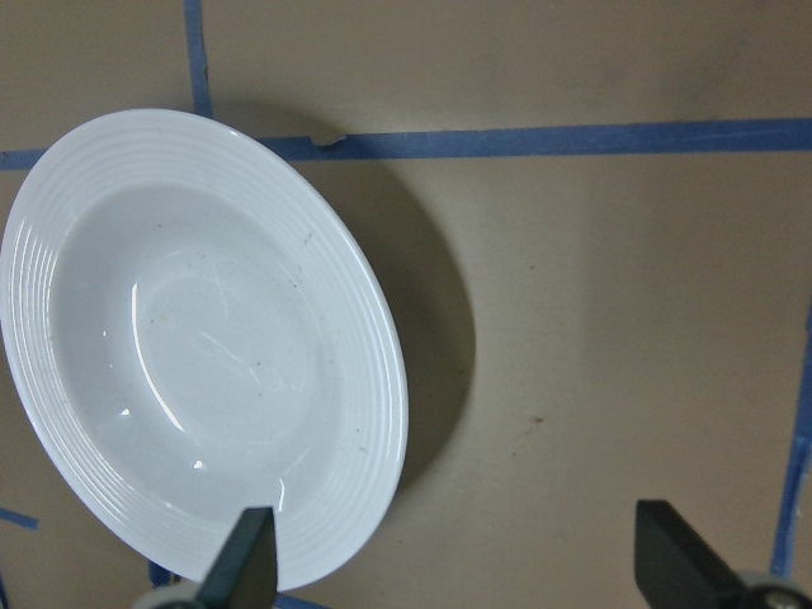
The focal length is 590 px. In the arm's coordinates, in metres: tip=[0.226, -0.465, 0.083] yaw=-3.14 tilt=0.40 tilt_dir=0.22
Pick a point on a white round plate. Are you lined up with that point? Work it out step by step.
White round plate: pixel (204, 349)
Where the gripper would land: (520, 406)
Error right in the picture ≈ -0.155 m
Error up in the picture ≈ 0.012 m
Picture right, in the arm's axes = (cos(yaw), sin(yaw)) = (cos(-3.14), sin(-3.14)) = (-1.000, -0.002)
Picture up, in the arm's axes = (-sin(yaw), cos(yaw)) = (0.002, -1.000)
Move = error right × picture right + error up × picture up = -0.155 × (-1.000, -0.002) + 0.012 × (0.002, -1.000) = (0.155, -0.012) m
Target = tip + move = (0.226, -0.465) + (0.155, -0.012) = (0.381, -0.477) m
Length of the move = √(0.155² + (-0.012)²) = 0.155 m
Lined up (within 0.02 m)? 0.155 ≥ 0.02, so no
